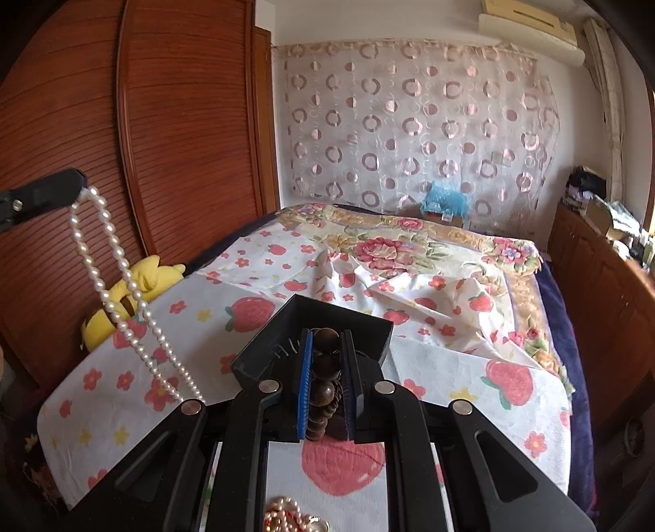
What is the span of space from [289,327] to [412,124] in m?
1.875

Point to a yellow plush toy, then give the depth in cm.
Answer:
(158,278), 58.9 cm

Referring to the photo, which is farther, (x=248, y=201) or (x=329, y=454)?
(x=248, y=201)

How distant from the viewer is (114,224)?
25.24 inches

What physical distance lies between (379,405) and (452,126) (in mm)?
2008

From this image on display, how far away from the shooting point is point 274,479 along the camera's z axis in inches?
6.84

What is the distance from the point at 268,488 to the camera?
165mm

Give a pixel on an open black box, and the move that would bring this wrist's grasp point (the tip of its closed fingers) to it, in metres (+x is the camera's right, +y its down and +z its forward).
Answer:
[262,348], offset (-0.072, 0.044, 0.138)

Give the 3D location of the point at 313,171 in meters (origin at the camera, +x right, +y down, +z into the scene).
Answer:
(-0.112, -0.923, 2.104)

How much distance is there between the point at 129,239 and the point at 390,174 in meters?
1.815

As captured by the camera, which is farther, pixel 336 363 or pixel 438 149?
pixel 438 149

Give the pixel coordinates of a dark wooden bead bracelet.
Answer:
[326, 364]

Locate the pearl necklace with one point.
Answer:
(111,262)

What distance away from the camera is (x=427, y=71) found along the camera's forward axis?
1.273m

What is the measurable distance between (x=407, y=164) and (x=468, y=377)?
1861 millimetres

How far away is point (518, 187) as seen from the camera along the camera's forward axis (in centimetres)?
140.3

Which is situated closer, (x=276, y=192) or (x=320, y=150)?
(x=320, y=150)

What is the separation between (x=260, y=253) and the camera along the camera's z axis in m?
0.977

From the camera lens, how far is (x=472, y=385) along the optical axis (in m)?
0.242

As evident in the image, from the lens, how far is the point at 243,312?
0.373 m

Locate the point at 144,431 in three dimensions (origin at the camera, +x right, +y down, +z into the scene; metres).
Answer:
(-0.212, 0.182, 0.193)
